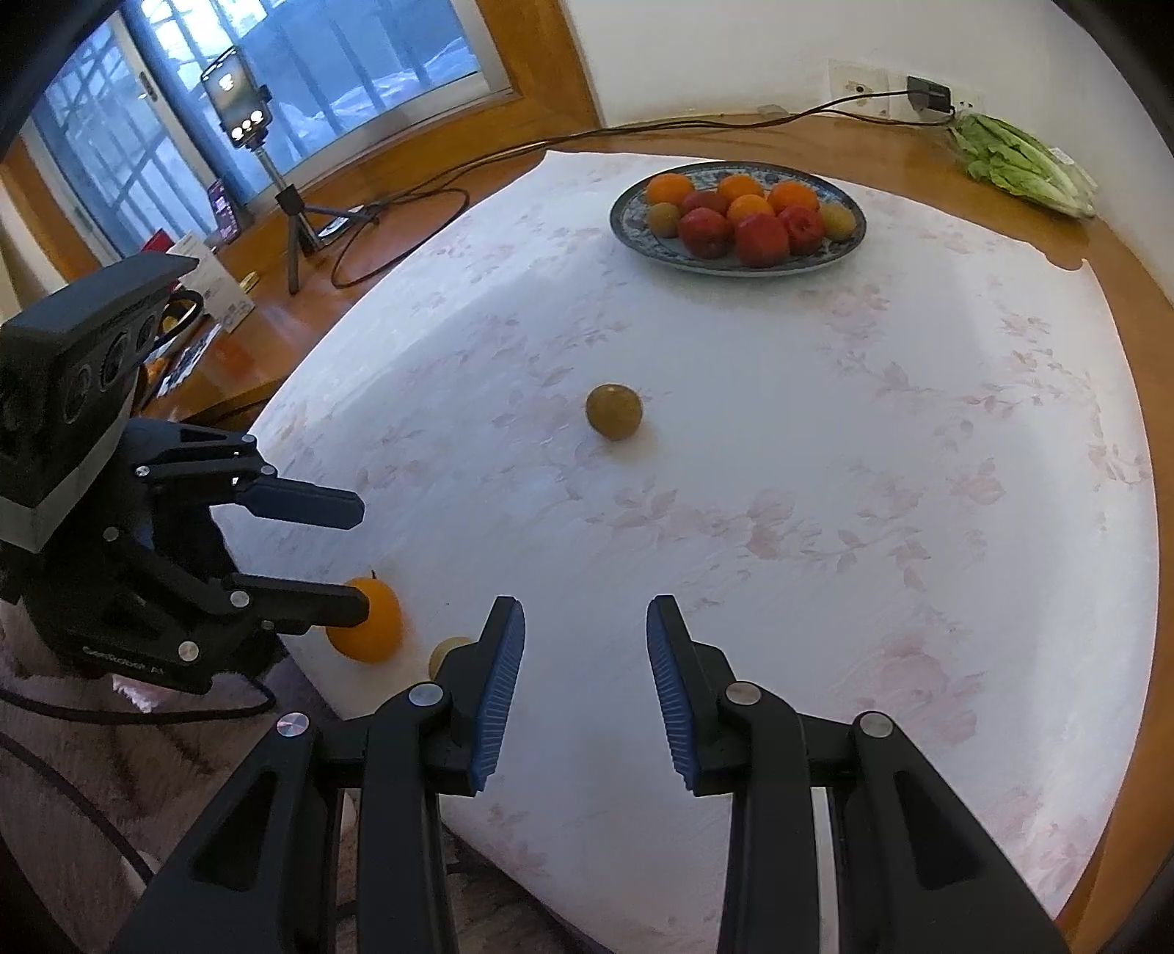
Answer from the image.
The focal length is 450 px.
Quick one: is the small tan-green round fruit at column 613, row 405 under 5 cm wide?
Answer:
Yes
